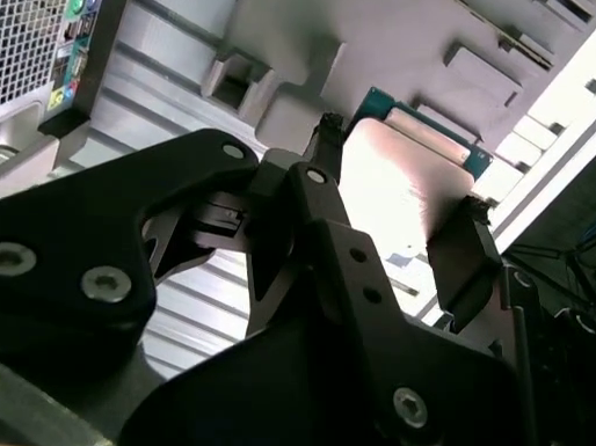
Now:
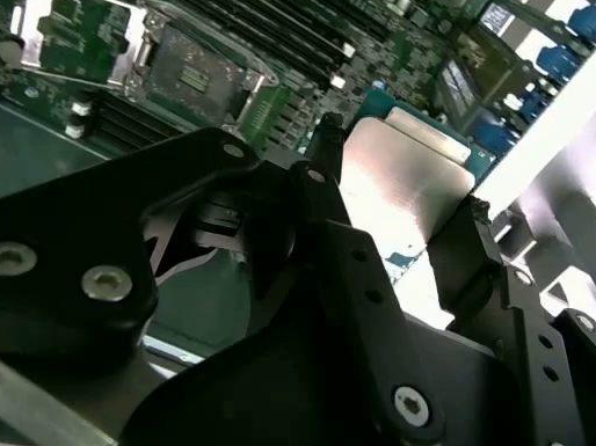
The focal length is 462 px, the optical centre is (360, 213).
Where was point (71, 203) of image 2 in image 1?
on the gripper
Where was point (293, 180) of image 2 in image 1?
on the gripper
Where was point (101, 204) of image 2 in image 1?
on the gripper
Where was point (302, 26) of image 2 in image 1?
out of view
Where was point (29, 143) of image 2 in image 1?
out of view
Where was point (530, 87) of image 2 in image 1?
out of view
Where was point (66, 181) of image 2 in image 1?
on the gripper
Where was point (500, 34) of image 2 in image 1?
out of view
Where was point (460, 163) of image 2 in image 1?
moved
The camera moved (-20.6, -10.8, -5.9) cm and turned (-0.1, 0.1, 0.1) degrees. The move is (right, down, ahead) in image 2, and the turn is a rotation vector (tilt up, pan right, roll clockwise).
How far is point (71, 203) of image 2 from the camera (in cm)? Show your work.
Match in image 1: it moves with the camera, so can't triangulate
Estimated depth ≈ 7.2 cm
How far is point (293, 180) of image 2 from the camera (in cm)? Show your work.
Match in image 1: it moves with the camera, so can't triangulate
Estimated depth ≈ 10.5 cm
